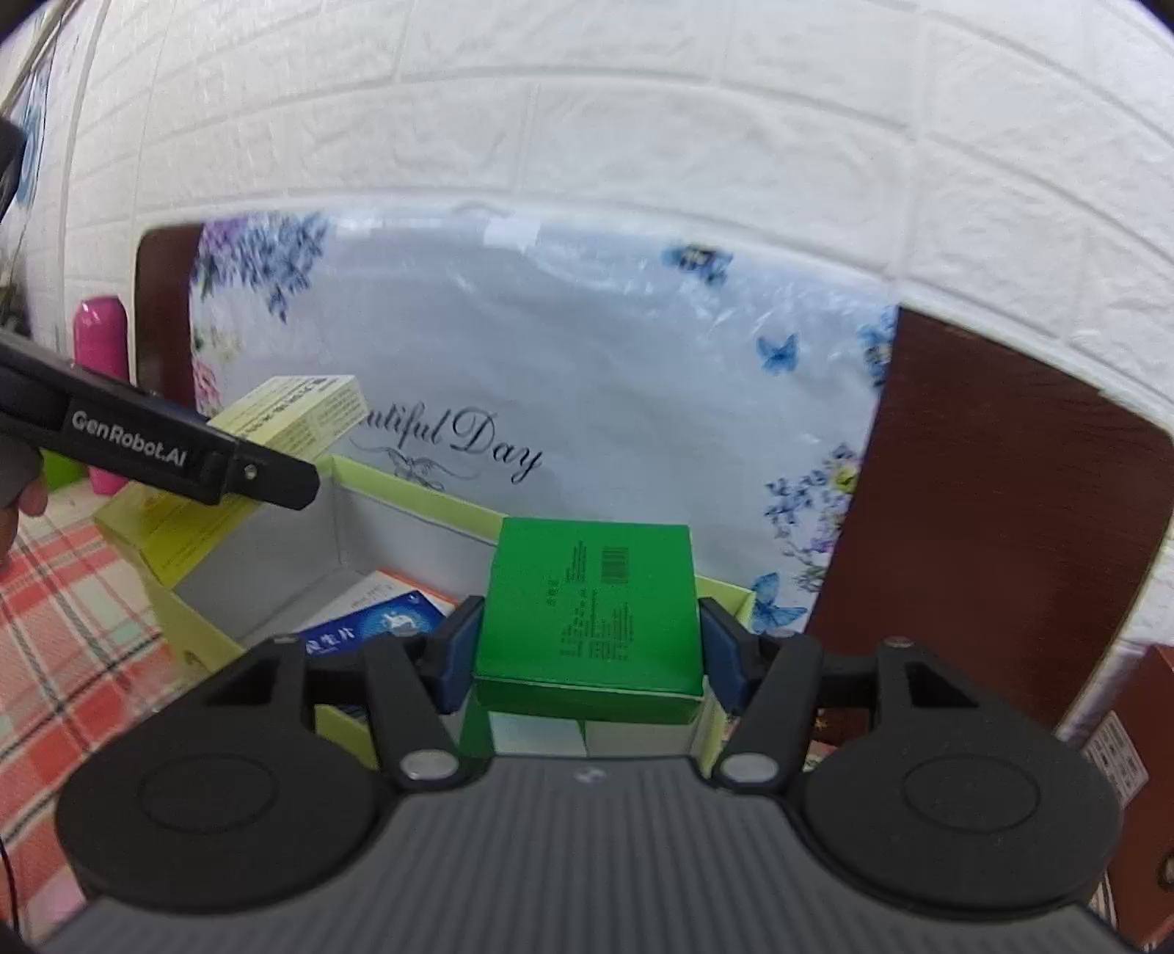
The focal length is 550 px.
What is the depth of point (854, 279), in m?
0.22
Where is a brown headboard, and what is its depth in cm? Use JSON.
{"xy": [1009, 518], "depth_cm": 20.9}
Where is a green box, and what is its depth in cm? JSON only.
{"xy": [588, 630], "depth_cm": 12.6}
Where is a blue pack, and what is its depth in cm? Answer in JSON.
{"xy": [409, 614], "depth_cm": 29.2}
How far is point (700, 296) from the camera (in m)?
0.23
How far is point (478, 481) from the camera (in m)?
0.30
